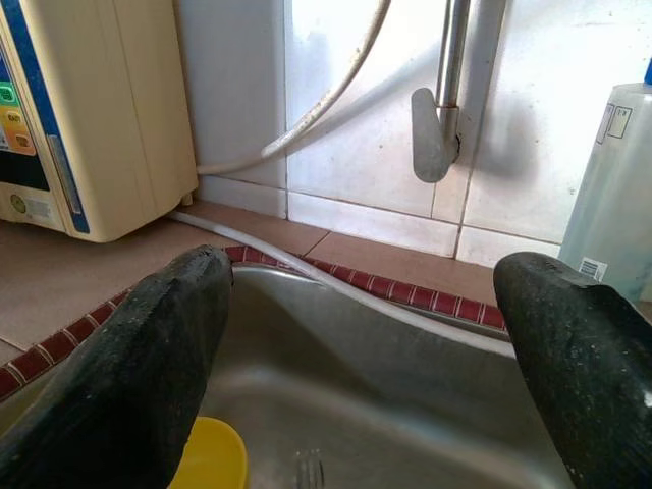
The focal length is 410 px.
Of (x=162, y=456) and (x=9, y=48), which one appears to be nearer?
(x=162, y=456)

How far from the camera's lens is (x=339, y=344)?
38.4cm

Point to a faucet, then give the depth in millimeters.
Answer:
[440,102], 311 millimeters

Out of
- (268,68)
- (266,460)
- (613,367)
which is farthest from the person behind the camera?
(268,68)

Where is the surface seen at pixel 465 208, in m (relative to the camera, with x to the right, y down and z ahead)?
(0.133, -0.028, 0.380)

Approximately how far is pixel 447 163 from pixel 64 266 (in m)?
0.345

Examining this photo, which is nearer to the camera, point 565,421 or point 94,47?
point 565,421

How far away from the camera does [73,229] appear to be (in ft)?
1.198

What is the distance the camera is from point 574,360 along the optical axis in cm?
6.9

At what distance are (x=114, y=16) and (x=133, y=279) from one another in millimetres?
218

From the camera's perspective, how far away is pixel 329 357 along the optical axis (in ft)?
1.301

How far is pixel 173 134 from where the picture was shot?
0.419 metres

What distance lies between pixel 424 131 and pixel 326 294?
16.4cm

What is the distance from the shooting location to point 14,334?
292 millimetres

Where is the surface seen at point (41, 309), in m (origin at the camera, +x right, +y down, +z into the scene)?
(-0.223, 0.056, 0.318)

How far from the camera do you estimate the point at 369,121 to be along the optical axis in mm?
383

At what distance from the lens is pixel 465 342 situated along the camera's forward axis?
0.314m

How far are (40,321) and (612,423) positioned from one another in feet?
1.174
